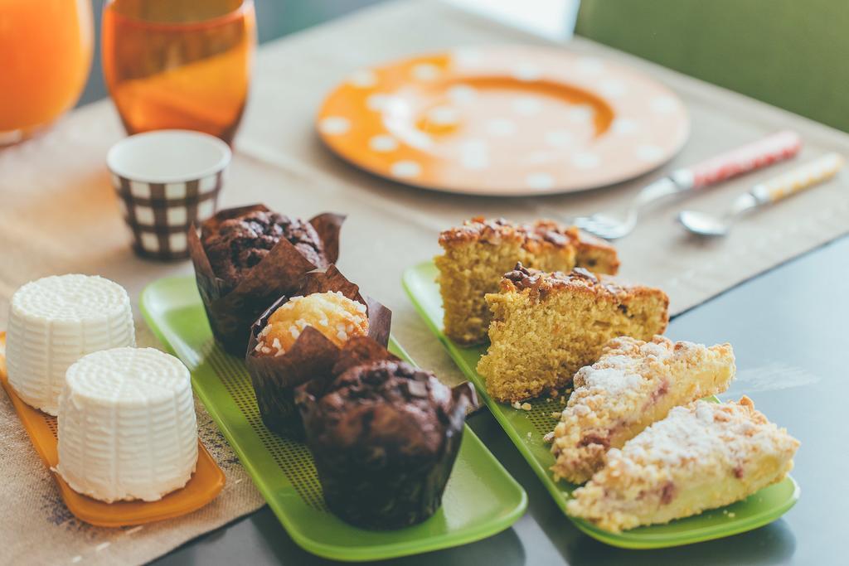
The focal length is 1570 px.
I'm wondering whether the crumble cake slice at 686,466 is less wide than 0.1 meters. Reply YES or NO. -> YES
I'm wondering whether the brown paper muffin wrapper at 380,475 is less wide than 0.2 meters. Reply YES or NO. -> YES
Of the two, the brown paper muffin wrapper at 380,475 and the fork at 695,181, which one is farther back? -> the fork
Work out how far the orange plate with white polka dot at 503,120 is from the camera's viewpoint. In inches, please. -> 44.4 inches
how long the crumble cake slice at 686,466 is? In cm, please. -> 10.6 centimeters
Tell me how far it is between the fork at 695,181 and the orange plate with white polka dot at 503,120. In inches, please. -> 6.1 inches
